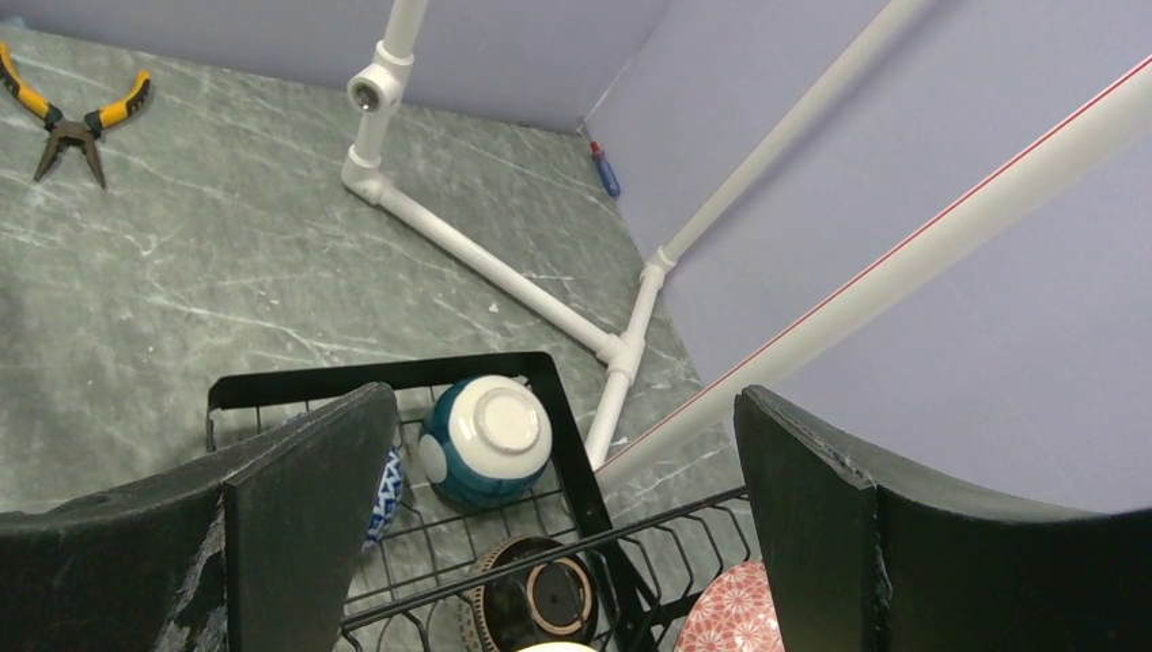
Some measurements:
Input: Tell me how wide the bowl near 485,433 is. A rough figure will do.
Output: 0.11 meters
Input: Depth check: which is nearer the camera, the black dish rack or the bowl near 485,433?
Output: the bowl
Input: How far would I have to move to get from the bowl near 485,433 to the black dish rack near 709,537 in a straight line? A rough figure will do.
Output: 0.30 meters
